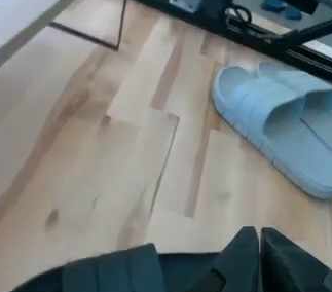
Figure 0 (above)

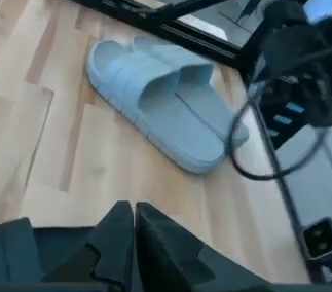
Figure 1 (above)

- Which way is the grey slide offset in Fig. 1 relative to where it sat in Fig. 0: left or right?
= left
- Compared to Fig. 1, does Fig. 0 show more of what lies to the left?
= yes
